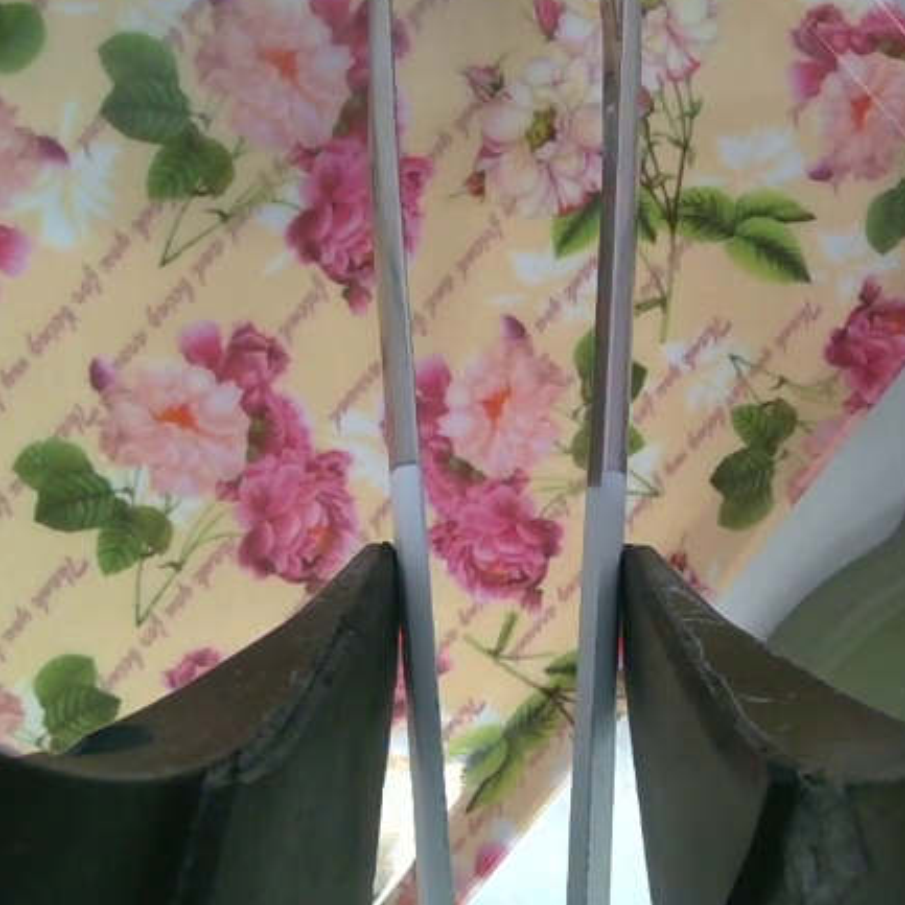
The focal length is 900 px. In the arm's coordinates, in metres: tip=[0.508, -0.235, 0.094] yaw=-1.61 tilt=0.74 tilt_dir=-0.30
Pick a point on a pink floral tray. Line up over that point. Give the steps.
Pink floral tray: at (9, 454)
Spot straight below the gripper: (445, 480)
Gap right in the image: about -0.096 m
Gap up in the image: about 0.010 m
Image right, in the arm's axes = (cos(yaw), sin(yaw)) = (cos(-1.61), sin(-1.61)) = (-0.039, -0.999)
Image up, in the arm's axes = (-sin(yaw), cos(yaw)) = (0.999, -0.039)
Move = gap right * image right + gap up * image up = -0.096 * (-0.039, -0.999) + 0.010 * (0.999, -0.039) = (0.014, 0.096) m
Target = tip + move = (0.508, -0.235) + (0.014, 0.096) = (0.522, -0.139) m
Length of the move = sqrt(0.014^2 + 0.096^2) = 0.097 m
Lined up already (within 0.02 m)? 0.097 >= 0.02, so no
